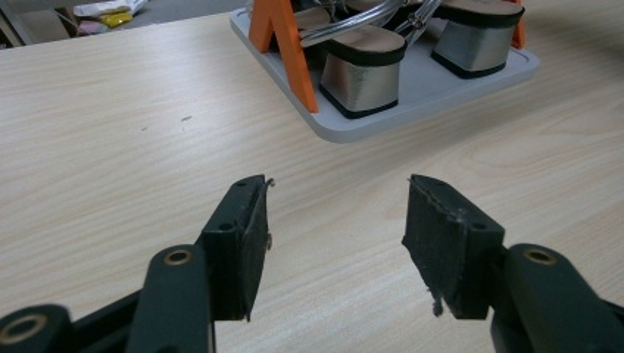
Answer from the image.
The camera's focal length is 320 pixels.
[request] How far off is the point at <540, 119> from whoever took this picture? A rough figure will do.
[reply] 268 millimeters.
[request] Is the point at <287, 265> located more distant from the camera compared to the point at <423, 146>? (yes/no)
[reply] No.
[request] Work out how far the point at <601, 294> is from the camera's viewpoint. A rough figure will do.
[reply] 169 millimeters.
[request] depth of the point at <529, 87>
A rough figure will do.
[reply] 300 millimeters.
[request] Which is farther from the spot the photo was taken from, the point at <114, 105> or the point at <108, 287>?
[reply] The point at <114, 105>.
